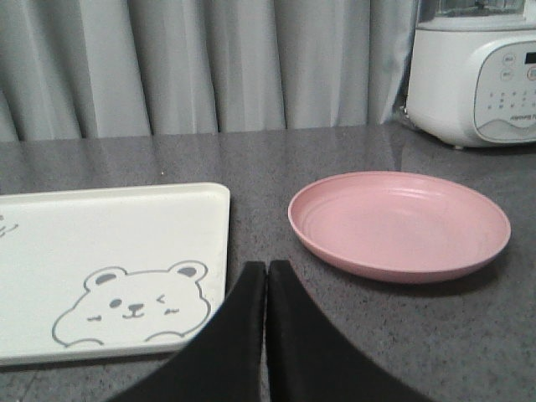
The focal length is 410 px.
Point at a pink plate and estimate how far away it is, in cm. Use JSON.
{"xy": [391, 226], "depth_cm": 41.6}
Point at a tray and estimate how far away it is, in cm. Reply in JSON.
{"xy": [112, 271], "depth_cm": 36.9}
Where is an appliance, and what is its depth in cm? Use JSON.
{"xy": [471, 91], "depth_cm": 56.2}
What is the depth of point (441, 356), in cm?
27.1
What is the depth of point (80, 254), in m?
0.399
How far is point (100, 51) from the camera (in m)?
0.721
